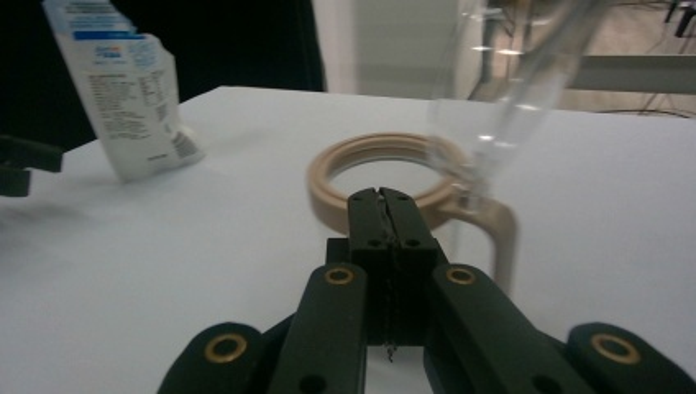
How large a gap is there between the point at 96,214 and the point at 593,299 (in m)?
0.413

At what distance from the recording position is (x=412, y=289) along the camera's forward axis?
84 millimetres

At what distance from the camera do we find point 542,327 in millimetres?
200

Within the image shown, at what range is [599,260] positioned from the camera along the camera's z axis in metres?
0.236

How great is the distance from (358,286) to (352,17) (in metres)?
1.851

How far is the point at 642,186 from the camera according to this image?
0.973 ft

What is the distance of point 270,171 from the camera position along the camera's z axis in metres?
0.384

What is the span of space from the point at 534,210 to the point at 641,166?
12.9cm

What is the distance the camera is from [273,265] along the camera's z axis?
263 millimetres

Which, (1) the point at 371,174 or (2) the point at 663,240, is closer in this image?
(2) the point at 663,240

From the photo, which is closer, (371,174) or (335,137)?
(371,174)

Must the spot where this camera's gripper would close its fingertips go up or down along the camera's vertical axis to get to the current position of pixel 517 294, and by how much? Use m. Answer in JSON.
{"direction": "down", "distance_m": 0.052}

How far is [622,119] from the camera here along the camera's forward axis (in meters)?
0.402

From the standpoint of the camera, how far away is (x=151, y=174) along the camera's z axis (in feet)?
1.304

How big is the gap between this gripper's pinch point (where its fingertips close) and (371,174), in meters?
0.248

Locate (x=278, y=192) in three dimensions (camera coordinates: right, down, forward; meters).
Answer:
(-0.066, -0.005, 0.345)

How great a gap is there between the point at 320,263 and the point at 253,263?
0.051 meters

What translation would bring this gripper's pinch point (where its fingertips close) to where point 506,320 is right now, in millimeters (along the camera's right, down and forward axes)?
(18, 13, -52)

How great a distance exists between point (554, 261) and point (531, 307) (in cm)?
4.6

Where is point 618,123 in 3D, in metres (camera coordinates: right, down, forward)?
(0.303, -0.082, 0.394)

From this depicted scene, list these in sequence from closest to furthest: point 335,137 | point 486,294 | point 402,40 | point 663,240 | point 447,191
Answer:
point 486,294 → point 447,191 → point 663,240 → point 335,137 → point 402,40

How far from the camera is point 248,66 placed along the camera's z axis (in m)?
1.420

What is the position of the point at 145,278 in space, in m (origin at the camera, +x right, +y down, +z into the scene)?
(-0.150, 0.060, 0.264)

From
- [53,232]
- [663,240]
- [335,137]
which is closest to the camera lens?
[663,240]

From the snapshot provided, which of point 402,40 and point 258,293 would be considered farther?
point 402,40

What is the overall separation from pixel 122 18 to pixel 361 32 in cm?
157.3

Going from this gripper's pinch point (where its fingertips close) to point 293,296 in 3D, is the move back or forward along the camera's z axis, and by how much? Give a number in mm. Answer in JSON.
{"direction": "forward", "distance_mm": 125}
